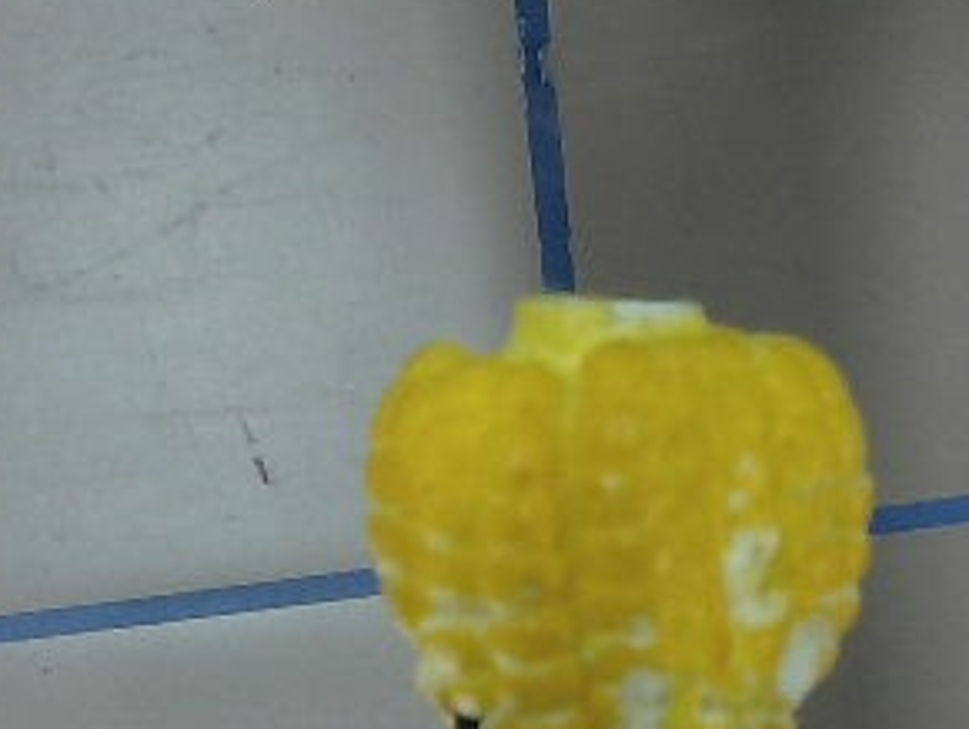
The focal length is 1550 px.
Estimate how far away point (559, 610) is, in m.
0.140
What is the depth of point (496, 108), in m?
0.473
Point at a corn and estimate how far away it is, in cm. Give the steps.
Position in the image: (626, 503)
Edge pixels: (419, 660), (833, 660)
Span in the image = 833 - 419 = 414 px
Real span ≈ 4.0 cm
Distance = focal length × real span / span in the image = 1550 × 4.0 / 414 = 15.0 cm
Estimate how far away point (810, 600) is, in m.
0.146
